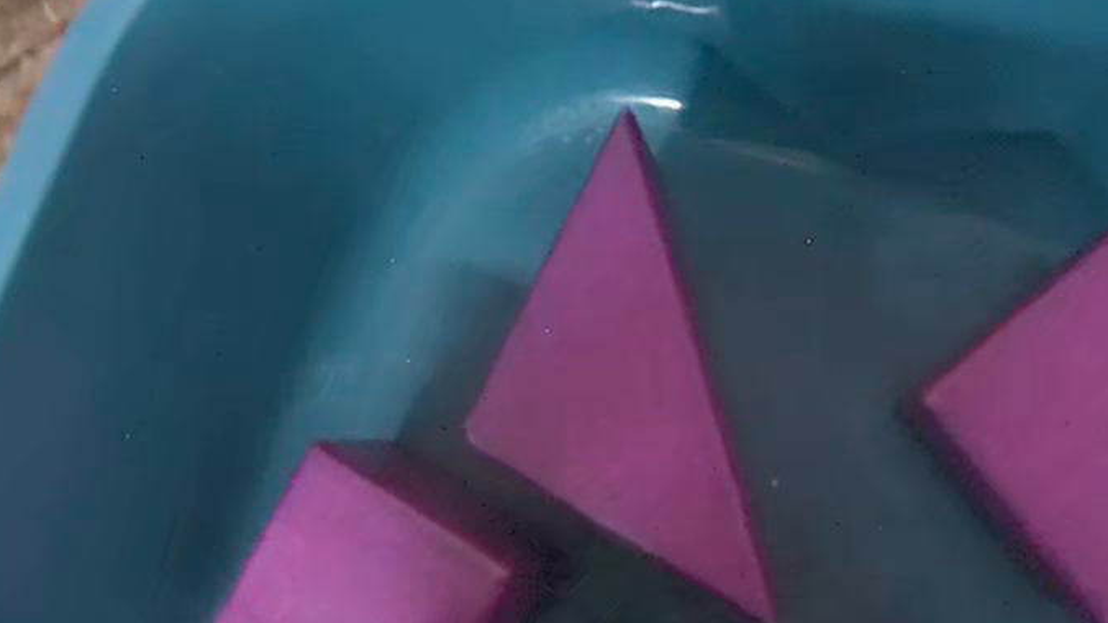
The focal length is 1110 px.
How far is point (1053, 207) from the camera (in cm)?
14.6
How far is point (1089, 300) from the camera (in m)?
0.121
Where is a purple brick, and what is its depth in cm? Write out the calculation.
Position in the image: (603, 415)
Edge pixels: (468, 434), (706, 367)
Span in pixels = sqrt((706 - 468)^2 + (434 - 367)^2) = 247 px
Actual span ≈ 2.9 cm
Distance from the camera = focal length * actual span / span in pixels = 1110 * 2.9 / 247 = 13.0 cm
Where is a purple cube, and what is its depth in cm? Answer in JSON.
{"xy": [1105, 415], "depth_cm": 11.8}
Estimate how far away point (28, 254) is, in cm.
10.5
